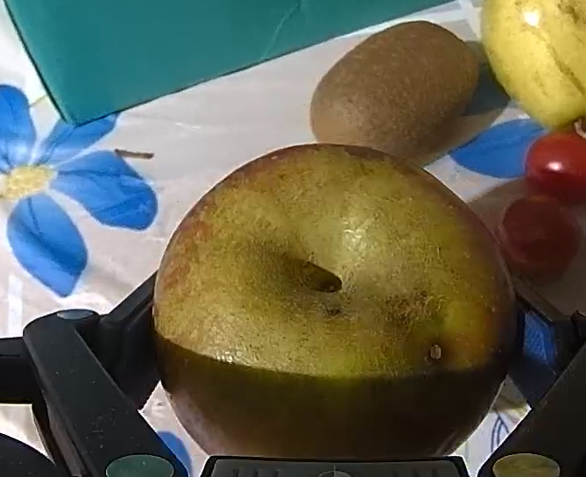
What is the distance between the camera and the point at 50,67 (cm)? 22cm, roughly.
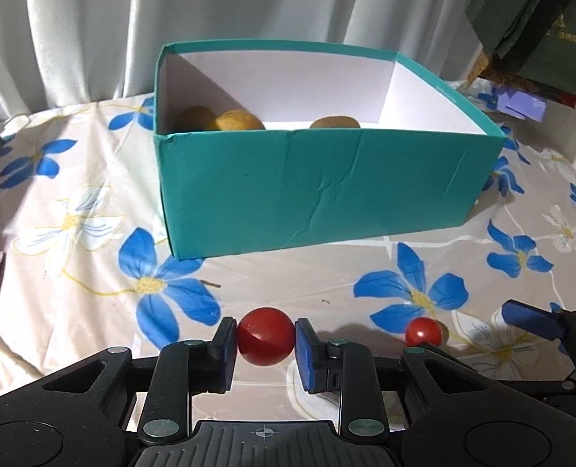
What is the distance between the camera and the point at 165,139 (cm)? 18cm, roughly.
